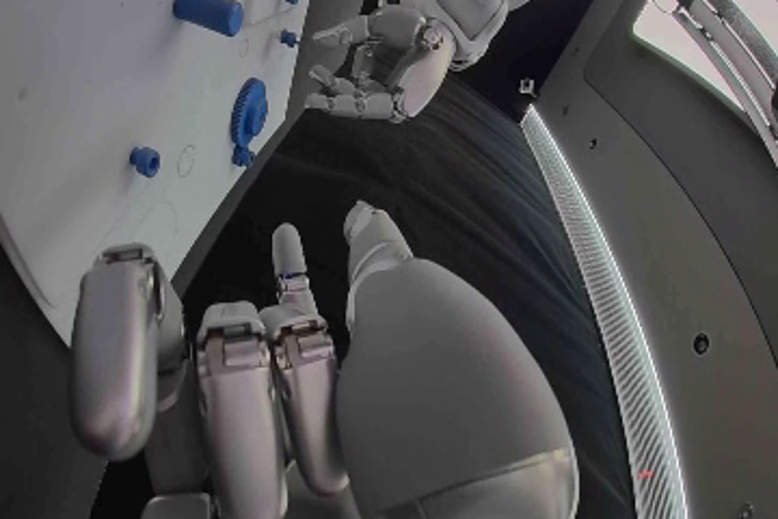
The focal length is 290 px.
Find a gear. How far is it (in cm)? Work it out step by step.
Location: (249, 113)
Edge pixels: (249, 81), (249, 163)
Span in pixels = 163 − 81 = 82 px
True span ≈ 7.7 cm
Depth = focal length × true span / span in pixels = 290 × 7.7 / 82 = 27.2 cm
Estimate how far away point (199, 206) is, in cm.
26.8
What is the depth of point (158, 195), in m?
0.187
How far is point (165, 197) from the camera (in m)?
0.197
